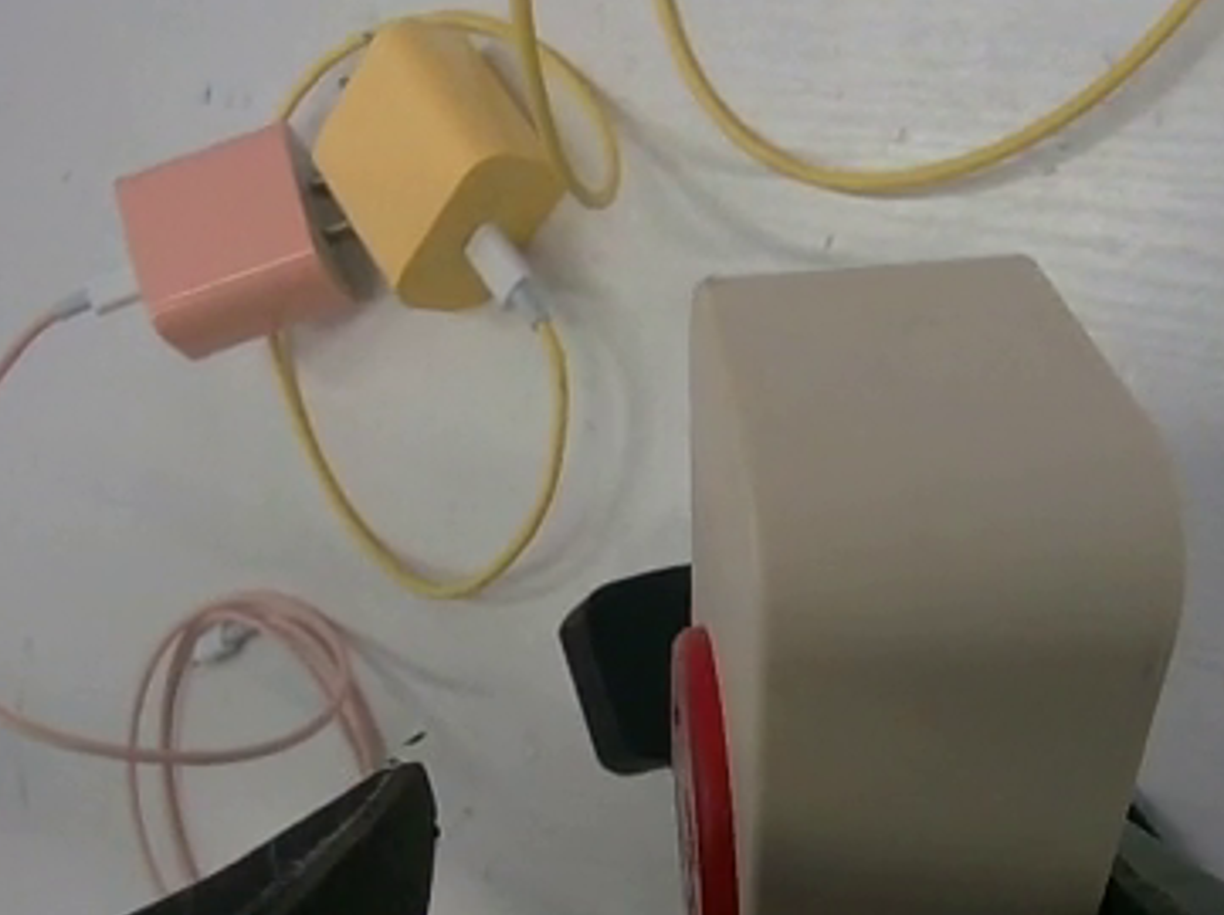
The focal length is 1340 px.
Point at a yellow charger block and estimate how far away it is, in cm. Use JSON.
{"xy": [432, 154], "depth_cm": 26.4}
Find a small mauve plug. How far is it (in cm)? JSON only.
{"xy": [228, 221], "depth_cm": 30.0}
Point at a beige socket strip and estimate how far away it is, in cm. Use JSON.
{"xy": [937, 499], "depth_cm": 8.5}
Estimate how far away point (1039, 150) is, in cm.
21.7
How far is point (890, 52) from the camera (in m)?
0.231
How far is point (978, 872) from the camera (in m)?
0.101
